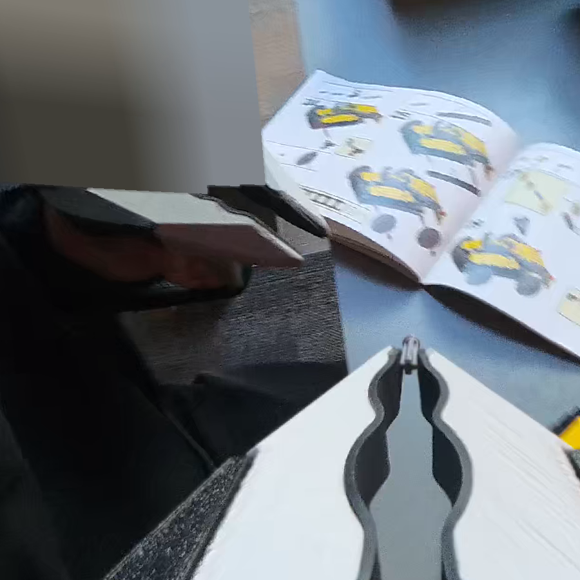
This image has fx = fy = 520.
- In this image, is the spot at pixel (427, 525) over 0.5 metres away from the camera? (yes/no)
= No.
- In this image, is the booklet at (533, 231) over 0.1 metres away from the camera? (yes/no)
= Yes.
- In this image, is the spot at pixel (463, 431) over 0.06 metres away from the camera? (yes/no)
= Yes.
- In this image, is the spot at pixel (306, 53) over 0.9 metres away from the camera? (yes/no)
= No.
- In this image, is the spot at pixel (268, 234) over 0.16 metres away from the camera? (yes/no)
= Yes.
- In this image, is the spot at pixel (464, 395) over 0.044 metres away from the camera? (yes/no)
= Yes.
